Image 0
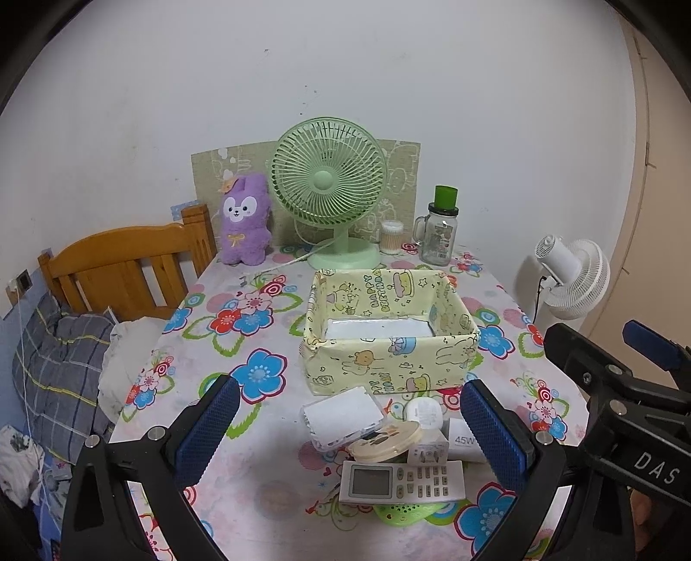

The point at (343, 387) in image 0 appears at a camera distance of 313 millimetres.
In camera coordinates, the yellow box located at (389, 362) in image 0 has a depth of 284 millimetres.
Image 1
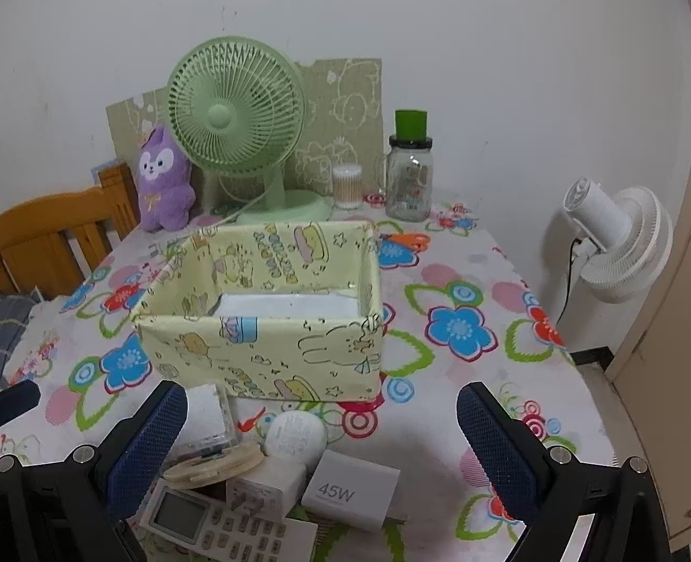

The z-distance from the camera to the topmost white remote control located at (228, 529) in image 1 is 151 millimetres.
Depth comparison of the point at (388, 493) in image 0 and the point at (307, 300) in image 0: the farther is the point at (307, 300) in image 0.
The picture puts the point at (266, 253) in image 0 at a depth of 657 millimetres.
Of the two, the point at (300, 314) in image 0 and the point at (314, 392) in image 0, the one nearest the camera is the point at (314, 392) in image 0.
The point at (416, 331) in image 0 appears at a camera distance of 413 millimetres.
